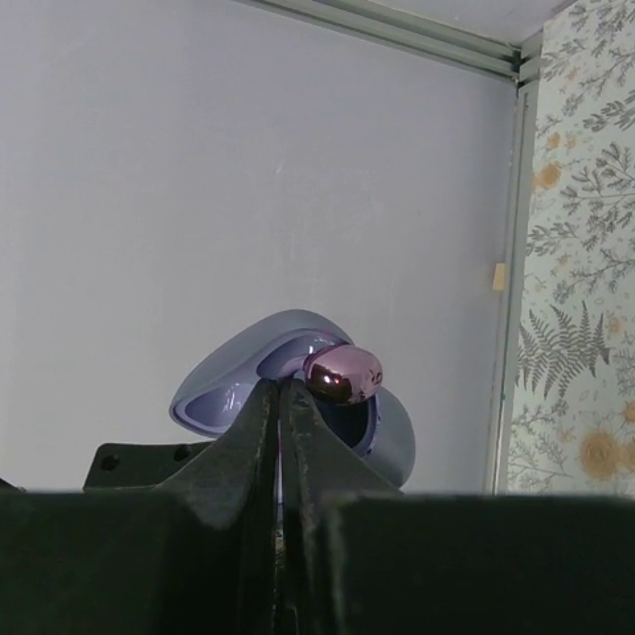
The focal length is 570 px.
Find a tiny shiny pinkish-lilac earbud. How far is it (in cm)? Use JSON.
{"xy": [343, 375], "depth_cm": 14.1}
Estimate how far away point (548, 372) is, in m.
0.601
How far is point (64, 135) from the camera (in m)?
0.579
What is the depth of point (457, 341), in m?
0.729
